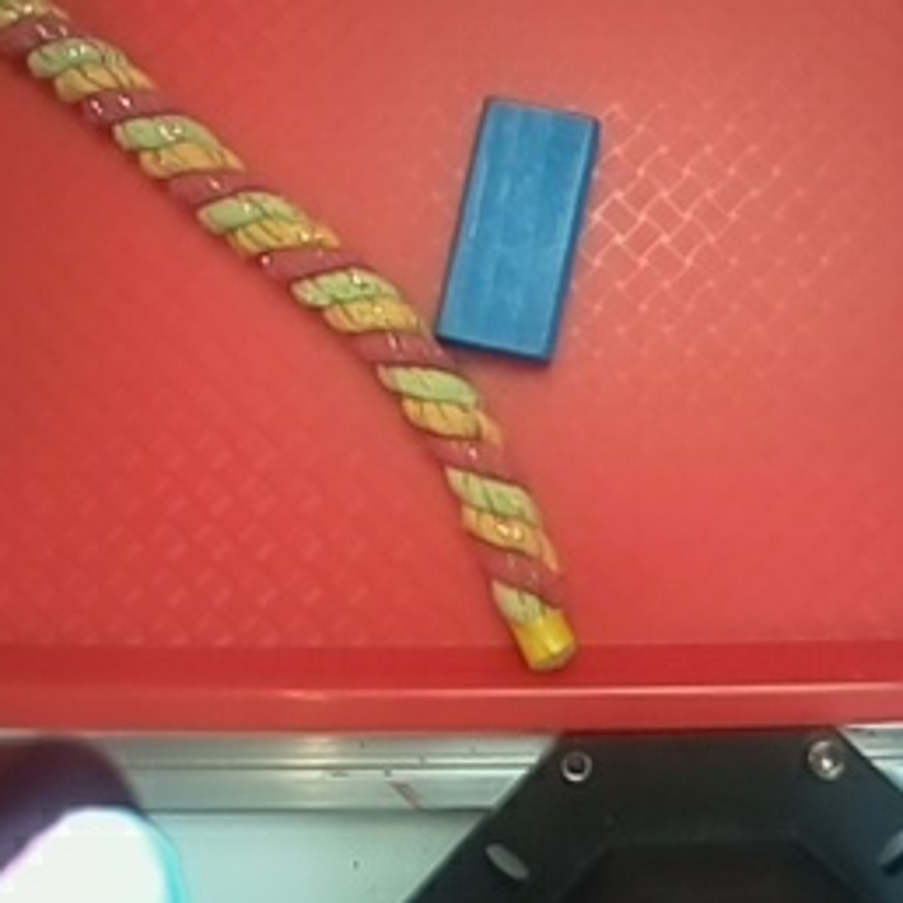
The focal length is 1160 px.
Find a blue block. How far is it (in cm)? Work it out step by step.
Location: (523, 232)
Opposite edges: (492, 351), (545, 105)
Span in the image = sqrt((545 - 492)^2 + (351 - 105)^2) = 252 px
True span: about 6.3 cm
Depth = focal length * true span / span in the image = 1160 * 6.3 / 252 = 29.0 cm
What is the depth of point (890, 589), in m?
0.294
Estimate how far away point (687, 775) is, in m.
0.275
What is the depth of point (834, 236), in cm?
30.1
